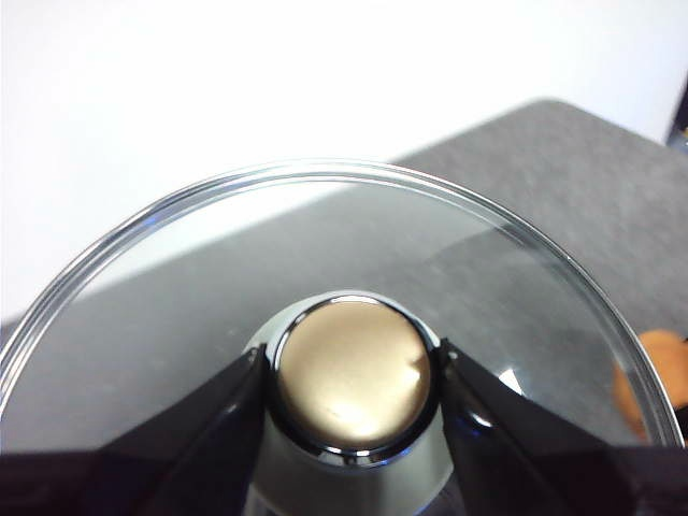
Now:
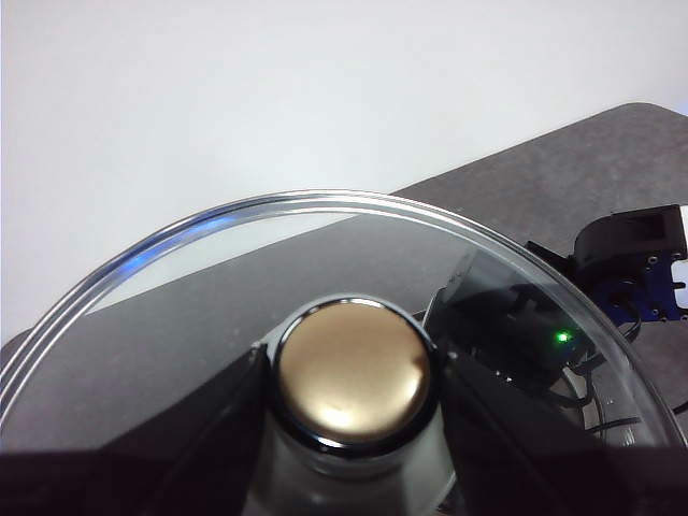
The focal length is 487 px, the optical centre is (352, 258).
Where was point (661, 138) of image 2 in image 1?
[573, 138]
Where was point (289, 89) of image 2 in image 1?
[160, 82]
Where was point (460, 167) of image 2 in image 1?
hidden
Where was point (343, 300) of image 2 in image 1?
moved
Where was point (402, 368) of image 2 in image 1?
moved
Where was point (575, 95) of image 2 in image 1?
[487, 91]
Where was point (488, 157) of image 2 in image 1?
[400, 158]
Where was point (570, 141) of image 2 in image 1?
[483, 140]
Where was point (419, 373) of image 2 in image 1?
moved
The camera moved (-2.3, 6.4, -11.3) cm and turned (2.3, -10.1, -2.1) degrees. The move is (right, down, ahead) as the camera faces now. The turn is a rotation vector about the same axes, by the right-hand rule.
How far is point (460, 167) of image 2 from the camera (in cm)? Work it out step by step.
Match in image 1: hidden, so can't triangulate
Depth ≈ 101.8 cm
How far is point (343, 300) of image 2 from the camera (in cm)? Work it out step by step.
Match in image 1: it moved, so can't triangulate
Depth ≈ 12.3 cm
